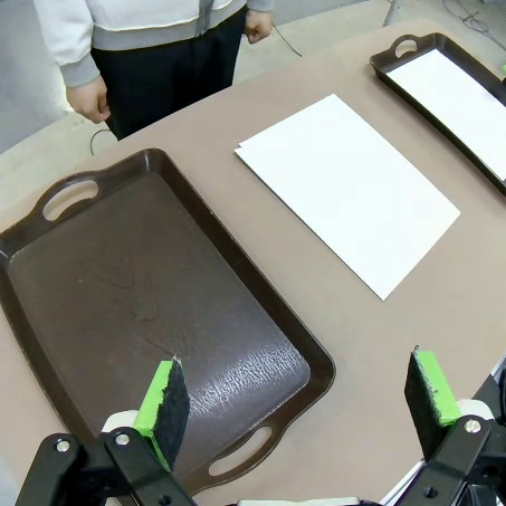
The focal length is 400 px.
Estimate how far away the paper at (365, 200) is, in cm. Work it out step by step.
Actual span ≈ 29.9 cm
Endpoints: (285, 120), (423, 257)
Span in pixels = √((423 - 285)² + (257 - 120)²) = 194 px
Depth = focal length × actual span / span in pixels = 400 × 29.9 / 194 = 61.6 cm
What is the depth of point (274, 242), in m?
0.525
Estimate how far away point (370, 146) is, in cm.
63.1
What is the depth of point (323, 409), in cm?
44.3
